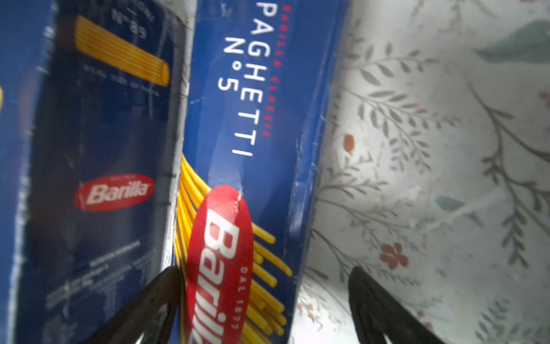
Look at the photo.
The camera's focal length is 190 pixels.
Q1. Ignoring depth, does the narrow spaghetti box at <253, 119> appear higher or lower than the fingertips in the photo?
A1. higher

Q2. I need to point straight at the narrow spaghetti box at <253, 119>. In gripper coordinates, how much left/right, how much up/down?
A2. left by 4 mm, up by 69 mm

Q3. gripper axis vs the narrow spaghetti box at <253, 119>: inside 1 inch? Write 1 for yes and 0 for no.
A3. 0

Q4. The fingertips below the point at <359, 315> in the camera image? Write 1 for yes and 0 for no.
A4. 0

